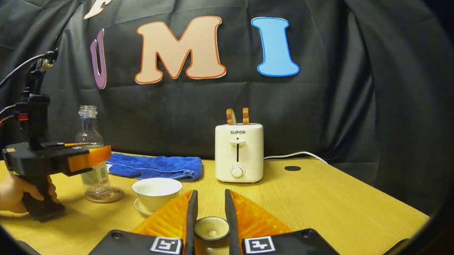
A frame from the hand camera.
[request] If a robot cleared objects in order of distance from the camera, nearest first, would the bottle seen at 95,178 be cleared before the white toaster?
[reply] yes
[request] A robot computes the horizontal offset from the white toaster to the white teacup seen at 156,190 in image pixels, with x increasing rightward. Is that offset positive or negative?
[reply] negative
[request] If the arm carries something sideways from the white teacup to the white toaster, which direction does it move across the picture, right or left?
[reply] right
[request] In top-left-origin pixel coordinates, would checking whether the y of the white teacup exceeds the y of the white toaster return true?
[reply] yes
